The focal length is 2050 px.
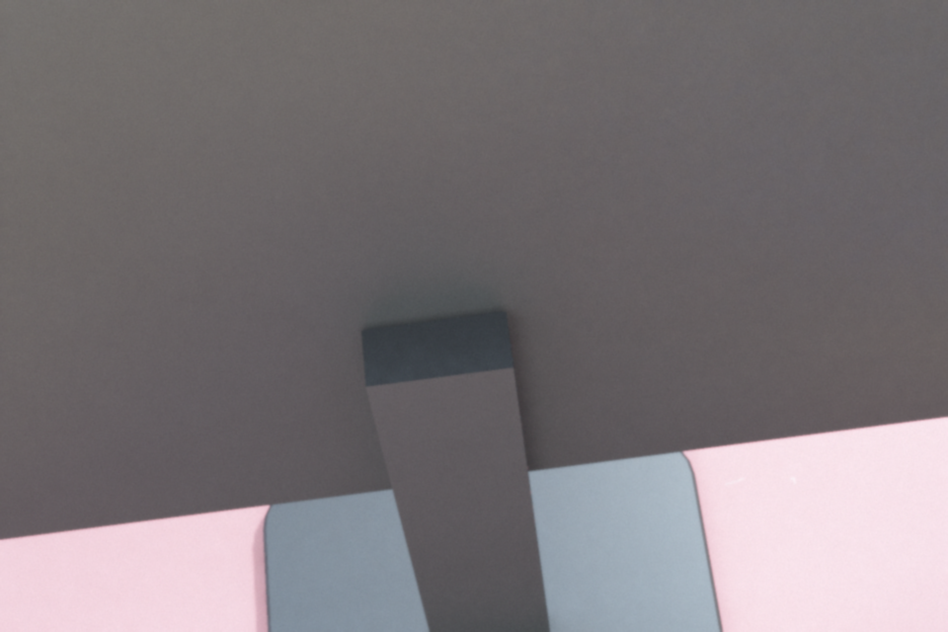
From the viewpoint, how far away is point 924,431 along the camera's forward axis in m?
1.041

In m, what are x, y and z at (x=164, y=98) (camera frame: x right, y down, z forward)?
(-0.098, -0.069, 0.648)

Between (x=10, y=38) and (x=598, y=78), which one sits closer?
(x=10, y=38)

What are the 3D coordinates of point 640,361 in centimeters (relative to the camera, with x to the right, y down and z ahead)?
(6.6, 1.8, 81.1)

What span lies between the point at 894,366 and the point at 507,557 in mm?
185

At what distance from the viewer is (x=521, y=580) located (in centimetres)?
90.5

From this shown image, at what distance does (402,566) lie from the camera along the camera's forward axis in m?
1.014

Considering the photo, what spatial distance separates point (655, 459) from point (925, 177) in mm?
339

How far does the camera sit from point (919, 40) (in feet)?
2.170

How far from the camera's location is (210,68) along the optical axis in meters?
0.638

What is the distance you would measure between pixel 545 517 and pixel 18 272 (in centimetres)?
37.9

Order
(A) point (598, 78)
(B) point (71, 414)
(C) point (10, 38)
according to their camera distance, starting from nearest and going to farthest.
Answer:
(C) point (10, 38)
(A) point (598, 78)
(B) point (71, 414)

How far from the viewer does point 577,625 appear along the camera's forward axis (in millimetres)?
989

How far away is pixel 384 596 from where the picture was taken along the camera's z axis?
3.301 ft

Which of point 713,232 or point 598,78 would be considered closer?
point 598,78

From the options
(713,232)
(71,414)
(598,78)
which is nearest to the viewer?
(598,78)

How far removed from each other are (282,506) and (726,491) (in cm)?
22.4

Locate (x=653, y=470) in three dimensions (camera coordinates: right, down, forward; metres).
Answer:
(0.090, 0.078, 1.031)

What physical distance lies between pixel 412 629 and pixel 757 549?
17.5 cm

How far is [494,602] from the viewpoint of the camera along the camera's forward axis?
922 millimetres

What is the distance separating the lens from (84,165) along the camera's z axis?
0.672 m

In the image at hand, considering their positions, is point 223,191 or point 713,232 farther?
point 713,232

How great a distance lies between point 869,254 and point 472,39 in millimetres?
203
